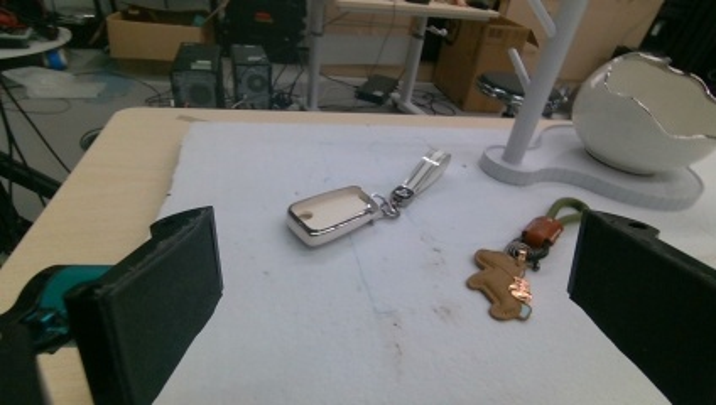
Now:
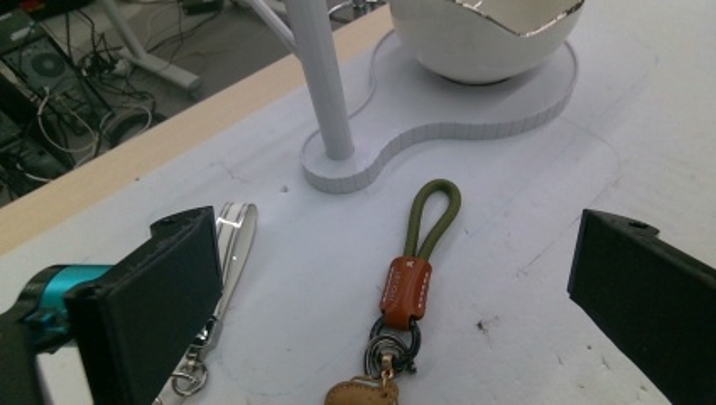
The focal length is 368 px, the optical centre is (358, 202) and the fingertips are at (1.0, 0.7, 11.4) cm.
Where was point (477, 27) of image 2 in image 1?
[639, 122]
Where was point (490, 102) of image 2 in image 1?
[625, 180]
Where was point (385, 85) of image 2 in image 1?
[549, 146]
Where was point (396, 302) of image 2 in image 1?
[536, 231]
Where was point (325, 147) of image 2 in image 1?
[503, 154]
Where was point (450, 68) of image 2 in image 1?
[607, 147]
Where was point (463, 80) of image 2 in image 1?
[610, 161]
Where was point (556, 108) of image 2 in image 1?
[678, 203]
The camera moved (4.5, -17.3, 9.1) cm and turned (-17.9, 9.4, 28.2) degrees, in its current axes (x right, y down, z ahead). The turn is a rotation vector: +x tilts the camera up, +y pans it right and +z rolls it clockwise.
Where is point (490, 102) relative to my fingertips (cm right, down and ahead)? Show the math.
In image 1: (625, 180)
Lens distortion: small
Corrected for the turn = (625, 180) rotated by (17.9, -9.4, -28.2) degrees = (500, -46)
Shift in y = -46 - 102 = -148 px
Pixels from centre = -46 - 202 = -248 px
Depth = (focal length * move down - pixels from centre * move ahead) / shift = (368 * (-17.3) - (-248) * 9.1) / (-148) = (-6366.4 - (-2256.8)) / (-148) = -4109.6 / (-148) = 27.8 cm
Right of the camera = (x - centre x) * depth / focal length = (490 - 358) * 27.8 / 368 = 10.0 cm
Down from the camera = (y - centre y) * depth / focal length = (102 - 202) * 27.8 / 368 = -7.6 cm
Offset = (right, down, depth) - fingertips = (10.0, -7.6, 27.8) - (1.0, 0.7, 11.4) = (9.0, -8.3, 16.4) cm
Between the fingers? no
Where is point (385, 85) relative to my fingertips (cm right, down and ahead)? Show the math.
In image 1: (549, 146)
Lens distortion: small
Corrected for the turn = (549, 146) rotated by (17.9, -9.4, -28.2) degrees = (420, -49)
Shift in y = -49 - 85 = -134 px
Pixels from centre = -49 - 202 = -251 px
Depth = (focal length * move down - pixels from centre * move ahead) / shift = (368 * (-17.3) - (-251) * 9.1) / (-134) = (-6366.4 - (-2284.1)) / (-134) = -4082.3 / (-134) = 30.5 cm
Right of the camera = (x - centre x) * depth / focal length = (385 - 358) * 30.5 / 368 = 2.2 cm
Down from the camera = (y - centre y) * depth / focal length = (85 - 202) * 30.5 / 368 = -9.7 cm
Offset = (right, down, depth) - fingertips = (2.2, -9.7, 30.5) - (1.0, 0.7, 11.4) = (1.2, -10.4, 19.1) cm
Between the fingers? no
